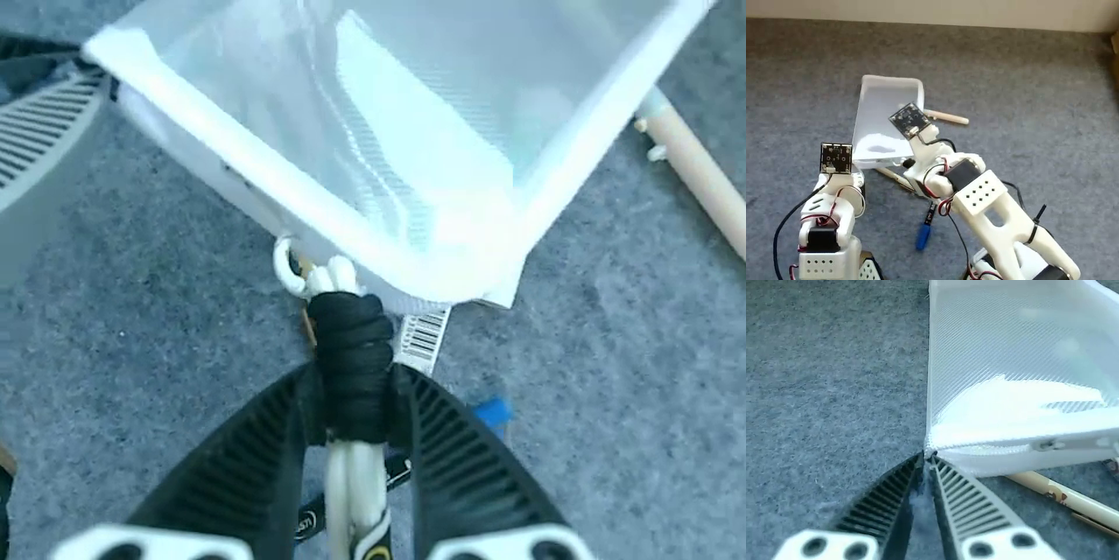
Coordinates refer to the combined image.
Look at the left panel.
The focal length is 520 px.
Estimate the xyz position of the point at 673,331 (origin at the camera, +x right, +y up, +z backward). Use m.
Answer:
(0.110, -0.019, -0.204)

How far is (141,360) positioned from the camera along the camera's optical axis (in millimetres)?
200

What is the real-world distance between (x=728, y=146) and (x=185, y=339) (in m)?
0.225

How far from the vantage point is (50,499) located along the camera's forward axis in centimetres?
19.6

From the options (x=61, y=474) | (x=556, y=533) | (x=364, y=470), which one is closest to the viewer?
(x=556, y=533)

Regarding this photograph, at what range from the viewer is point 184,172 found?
8.10 inches

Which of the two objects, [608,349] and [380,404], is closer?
[380,404]

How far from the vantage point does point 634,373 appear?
202 mm

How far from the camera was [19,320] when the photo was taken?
200mm

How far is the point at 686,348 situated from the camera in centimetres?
20.3

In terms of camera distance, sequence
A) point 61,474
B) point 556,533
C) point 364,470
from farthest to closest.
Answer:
point 61,474 → point 364,470 → point 556,533

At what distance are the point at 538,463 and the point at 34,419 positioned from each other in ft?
0.624

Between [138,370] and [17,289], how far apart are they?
0.056 meters

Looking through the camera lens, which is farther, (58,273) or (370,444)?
(58,273)

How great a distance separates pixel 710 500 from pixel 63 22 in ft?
1.026

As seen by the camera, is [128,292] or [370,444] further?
[128,292]

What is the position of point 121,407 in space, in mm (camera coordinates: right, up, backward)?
(-100, -48, -199)

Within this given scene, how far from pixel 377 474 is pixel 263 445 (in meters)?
0.032

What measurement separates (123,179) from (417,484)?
17.4cm

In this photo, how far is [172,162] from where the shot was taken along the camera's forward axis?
206mm

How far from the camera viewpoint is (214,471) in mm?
89

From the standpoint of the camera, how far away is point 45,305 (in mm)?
201

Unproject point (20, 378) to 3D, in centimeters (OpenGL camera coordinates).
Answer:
(-13.8, -3.7, -19.9)
